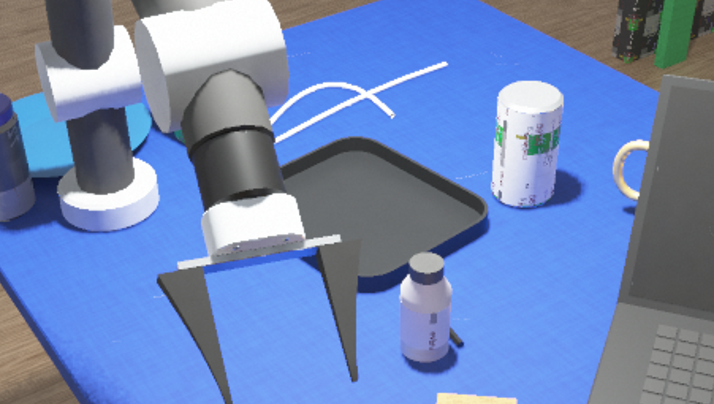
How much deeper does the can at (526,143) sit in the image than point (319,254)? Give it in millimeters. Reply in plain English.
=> The range offset of the can at (526,143) beyond point (319,254) is 406 millimeters.
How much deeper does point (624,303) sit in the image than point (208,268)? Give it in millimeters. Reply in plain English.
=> The range offset of point (624,303) beyond point (208,268) is 320 millimeters.
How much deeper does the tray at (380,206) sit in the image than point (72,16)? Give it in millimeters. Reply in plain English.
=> The range offset of the tray at (380,206) beyond point (72,16) is 159 millimeters.
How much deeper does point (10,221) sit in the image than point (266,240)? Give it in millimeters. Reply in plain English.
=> The range offset of point (10,221) beyond point (266,240) is 471 millimeters.
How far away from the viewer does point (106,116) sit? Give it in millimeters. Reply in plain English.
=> Relative to the camera, point (106,116) sits at a depth of 1134 millimeters.
